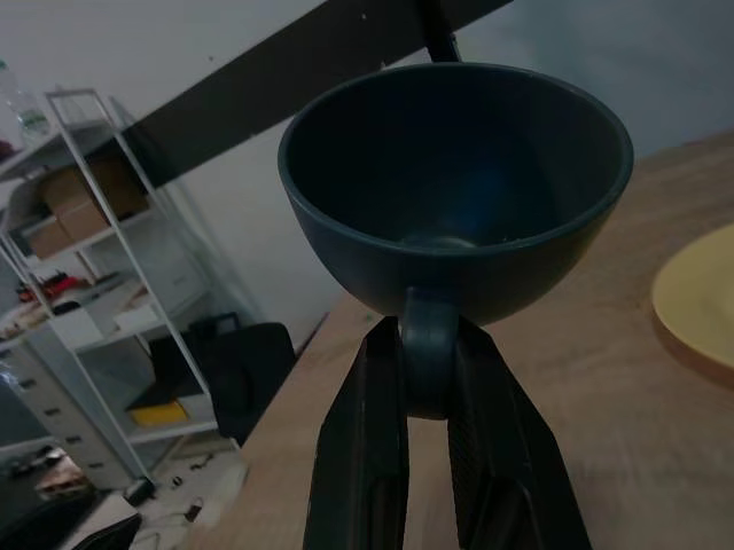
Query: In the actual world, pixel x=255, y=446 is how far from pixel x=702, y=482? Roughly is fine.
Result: ~322 mm
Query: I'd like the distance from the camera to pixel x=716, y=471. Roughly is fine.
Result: ~209 mm
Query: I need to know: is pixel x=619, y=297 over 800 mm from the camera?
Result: No
